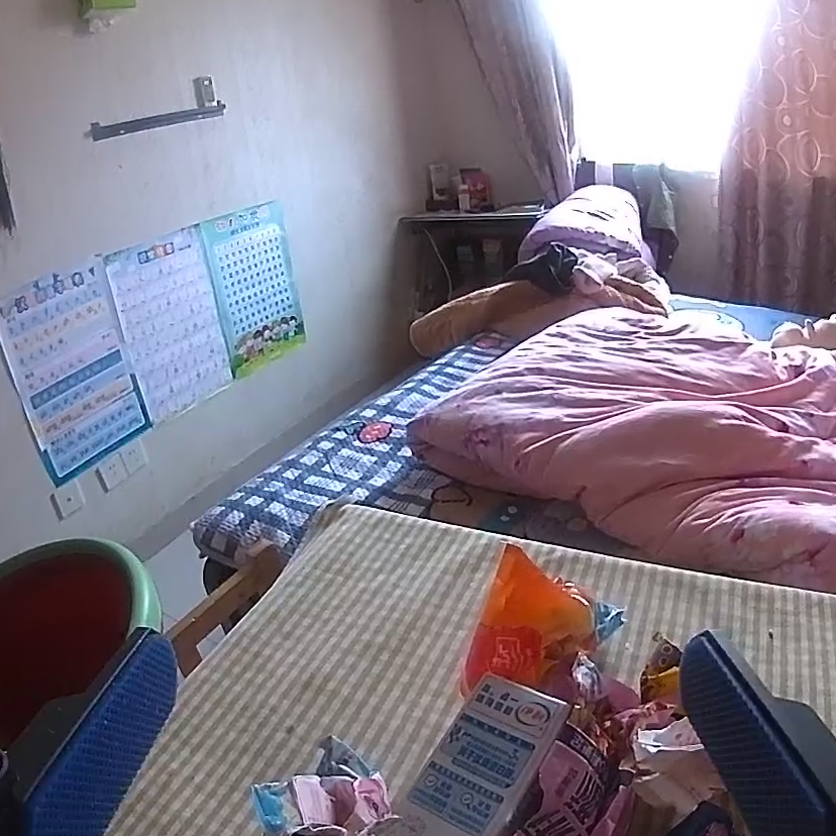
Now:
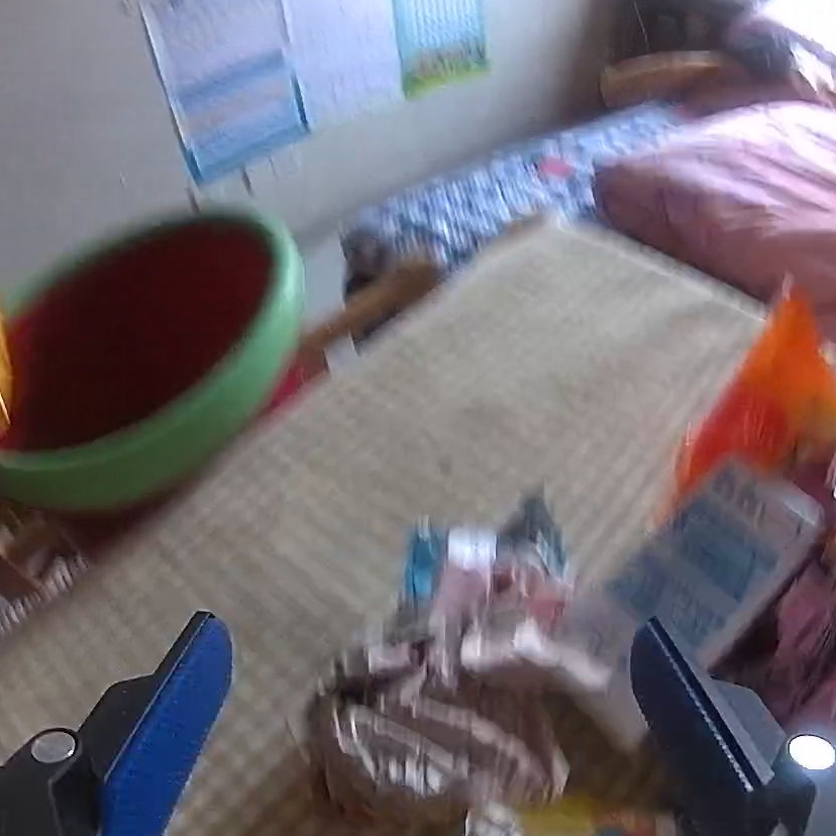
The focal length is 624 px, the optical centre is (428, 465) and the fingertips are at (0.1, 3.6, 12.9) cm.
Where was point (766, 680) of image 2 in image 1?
[552, 826]
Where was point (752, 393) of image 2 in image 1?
[498, 625]
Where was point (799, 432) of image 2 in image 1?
[554, 636]
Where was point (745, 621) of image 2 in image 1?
[520, 790]
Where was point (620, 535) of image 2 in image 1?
[430, 751]
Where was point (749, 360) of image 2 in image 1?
[487, 602]
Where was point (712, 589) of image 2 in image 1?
[489, 775]
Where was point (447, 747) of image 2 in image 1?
out of view
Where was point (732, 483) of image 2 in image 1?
[491, 695]
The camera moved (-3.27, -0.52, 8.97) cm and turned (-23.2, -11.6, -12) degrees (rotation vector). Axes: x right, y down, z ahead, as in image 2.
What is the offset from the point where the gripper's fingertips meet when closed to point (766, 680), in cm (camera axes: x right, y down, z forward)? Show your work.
In image 1: (552, 826)
Lens distortion: too large to triangulate
Depth ~ 18.4 cm
Right of the camera ~ 11.8 cm
Down from the camera ~ 7.5 cm
Offset = (right, down, depth) - fingertips = (11.8, 7.5, 18.4) - (0.1, 3.6, 12.9) = (11.7, 3.9, 5.5) cm
Between the fingers? no
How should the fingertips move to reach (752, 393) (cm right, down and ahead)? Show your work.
In image 1: (498, 625)
Lens distortion: too large to triangulate
Depth ~ 23.0 cm
Right of the camera ~ 13.3 cm
Down from the camera ~ -3.0 cm
Offset = (right, down, depth) - fingertips = (13.3, -3.0, 23.0) - (0.1, 3.6, 12.9) = (13.2, -6.6, 10.1) cm
Between the fingers? no
